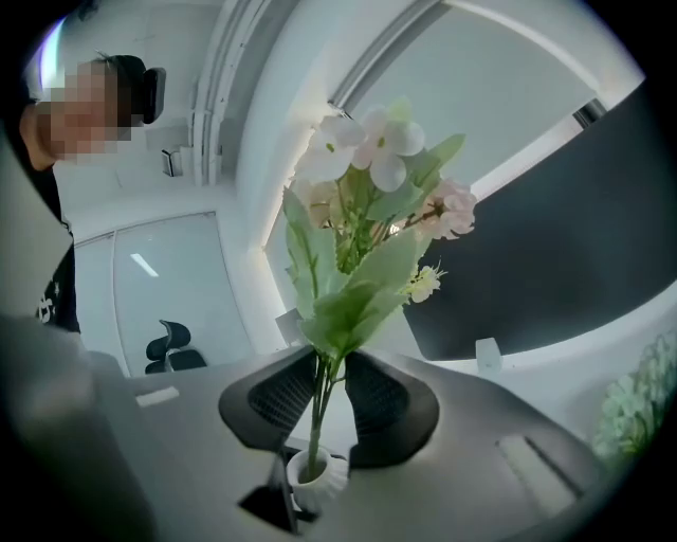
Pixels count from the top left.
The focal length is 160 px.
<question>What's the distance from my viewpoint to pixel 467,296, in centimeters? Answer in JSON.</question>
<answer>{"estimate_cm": 20.1}</answer>
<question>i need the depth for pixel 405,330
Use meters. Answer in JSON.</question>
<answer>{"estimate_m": 0.523}</answer>
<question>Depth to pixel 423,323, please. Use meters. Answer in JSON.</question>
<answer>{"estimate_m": 0.270}</answer>
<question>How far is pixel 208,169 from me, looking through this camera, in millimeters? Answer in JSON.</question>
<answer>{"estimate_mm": 1337}</answer>
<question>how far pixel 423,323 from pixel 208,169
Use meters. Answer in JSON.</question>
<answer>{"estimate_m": 2.259}</answer>
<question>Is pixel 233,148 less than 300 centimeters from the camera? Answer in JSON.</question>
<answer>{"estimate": true}</answer>
